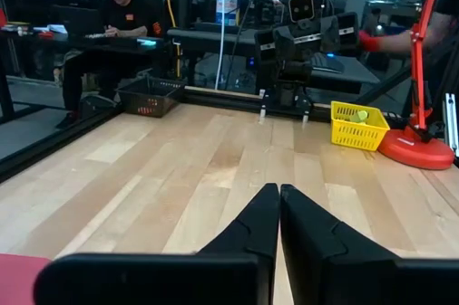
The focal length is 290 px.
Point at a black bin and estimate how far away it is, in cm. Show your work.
Position in the image: (157, 102)
Edge pixels: (118, 92), (179, 101)
Size in pixels = √((179 − 118)² + (101 − 92)²) = 62 px
Actual size ≈ 14.5 cm
Depth = focal length × actual size ÷ size in pixels = 290 × 14.5 ÷ 62 = 67.8 cm
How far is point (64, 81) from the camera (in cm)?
242.5
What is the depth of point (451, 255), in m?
0.346
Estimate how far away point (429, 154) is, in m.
0.563
